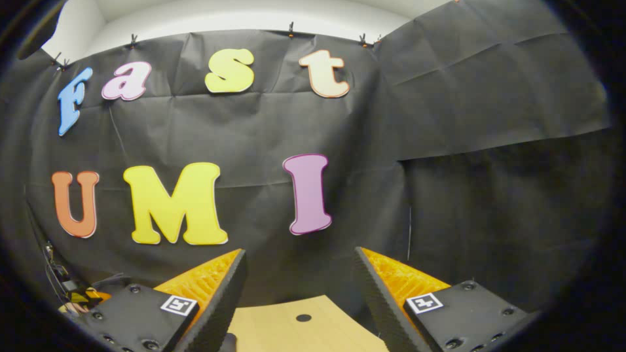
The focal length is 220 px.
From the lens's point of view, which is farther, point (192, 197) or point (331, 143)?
point (331, 143)

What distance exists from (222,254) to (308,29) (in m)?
1.248

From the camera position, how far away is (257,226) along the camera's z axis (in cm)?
64.4

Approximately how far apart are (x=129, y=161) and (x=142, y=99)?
28.0 centimetres

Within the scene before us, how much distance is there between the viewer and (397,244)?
82.4 centimetres

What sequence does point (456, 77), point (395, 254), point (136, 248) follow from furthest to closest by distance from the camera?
point (395, 254), point (456, 77), point (136, 248)

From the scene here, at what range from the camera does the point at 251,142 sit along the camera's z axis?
2.279 feet

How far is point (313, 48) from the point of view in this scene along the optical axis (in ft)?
2.764

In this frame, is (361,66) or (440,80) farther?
(361,66)

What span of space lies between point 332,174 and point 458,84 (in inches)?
24.48

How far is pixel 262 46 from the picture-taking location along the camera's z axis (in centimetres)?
76.5

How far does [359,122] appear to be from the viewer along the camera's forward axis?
83.1 centimetres

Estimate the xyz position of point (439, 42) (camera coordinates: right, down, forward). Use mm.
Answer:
(529, -600, 566)

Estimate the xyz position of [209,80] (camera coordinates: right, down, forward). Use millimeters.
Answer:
(-402, -421, 668)

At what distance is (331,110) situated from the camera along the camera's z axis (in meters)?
0.801

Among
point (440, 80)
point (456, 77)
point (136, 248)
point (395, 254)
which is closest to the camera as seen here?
point (136, 248)

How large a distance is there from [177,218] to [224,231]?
0.164m

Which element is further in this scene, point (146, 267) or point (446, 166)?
point (446, 166)

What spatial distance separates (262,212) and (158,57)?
0.878 m

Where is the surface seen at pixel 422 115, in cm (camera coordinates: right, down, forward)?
(43.9, -26.6, 72.4)

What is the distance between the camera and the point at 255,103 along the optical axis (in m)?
0.731

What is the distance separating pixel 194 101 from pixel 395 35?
99.1cm

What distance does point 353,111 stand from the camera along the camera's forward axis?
819mm
